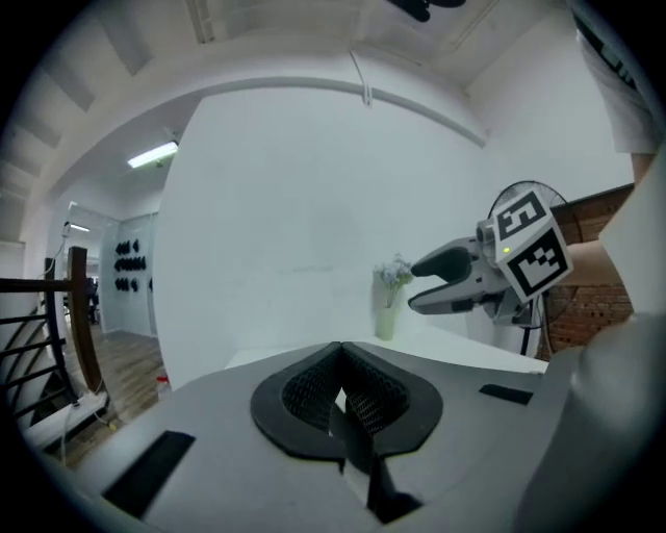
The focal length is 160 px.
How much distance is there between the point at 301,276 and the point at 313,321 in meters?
0.174

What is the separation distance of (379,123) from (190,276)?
123.3 cm

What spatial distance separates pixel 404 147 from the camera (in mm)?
737

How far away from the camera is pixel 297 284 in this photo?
0.567m

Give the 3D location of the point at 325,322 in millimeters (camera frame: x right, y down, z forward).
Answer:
(-43, 212, 574)

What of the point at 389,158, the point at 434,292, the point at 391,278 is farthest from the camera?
the point at 389,158

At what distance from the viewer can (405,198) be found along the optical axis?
2.285 ft

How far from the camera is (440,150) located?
80.8 centimetres

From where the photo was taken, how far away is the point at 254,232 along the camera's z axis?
55.3cm

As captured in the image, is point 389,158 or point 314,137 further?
point 389,158

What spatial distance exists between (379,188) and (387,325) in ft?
1.945

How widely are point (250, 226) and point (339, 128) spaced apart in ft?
2.217

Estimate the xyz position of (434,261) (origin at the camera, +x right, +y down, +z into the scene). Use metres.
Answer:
(0.154, -0.007, 0.225)

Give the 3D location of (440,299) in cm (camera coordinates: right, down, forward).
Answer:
(11.9, 3.8, 15.9)

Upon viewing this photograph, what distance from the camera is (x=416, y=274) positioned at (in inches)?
9.55

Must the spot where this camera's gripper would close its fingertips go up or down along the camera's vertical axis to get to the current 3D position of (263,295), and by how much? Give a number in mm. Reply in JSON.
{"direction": "down", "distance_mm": 53}

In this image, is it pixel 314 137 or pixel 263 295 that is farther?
pixel 314 137

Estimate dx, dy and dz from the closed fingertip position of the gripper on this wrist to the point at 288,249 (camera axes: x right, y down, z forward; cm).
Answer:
(-18.7, -11.7, 46.3)

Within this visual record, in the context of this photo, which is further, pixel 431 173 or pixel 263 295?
pixel 431 173

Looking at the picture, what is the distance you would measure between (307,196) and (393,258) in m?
0.442

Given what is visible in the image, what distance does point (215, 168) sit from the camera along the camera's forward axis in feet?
1.760

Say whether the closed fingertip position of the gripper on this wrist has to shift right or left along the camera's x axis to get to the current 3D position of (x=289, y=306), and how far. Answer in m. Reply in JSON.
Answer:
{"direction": "left", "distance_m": 0.180}

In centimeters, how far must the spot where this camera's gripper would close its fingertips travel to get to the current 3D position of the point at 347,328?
51.4

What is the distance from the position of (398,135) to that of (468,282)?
101.6cm

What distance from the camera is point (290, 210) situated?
1.926 ft

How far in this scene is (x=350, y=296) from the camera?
0.601 m

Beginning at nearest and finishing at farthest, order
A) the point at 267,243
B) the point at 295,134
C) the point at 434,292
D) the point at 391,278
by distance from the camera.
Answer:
the point at 434,292 < the point at 391,278 < the point at 267,243 < the point at 295,134
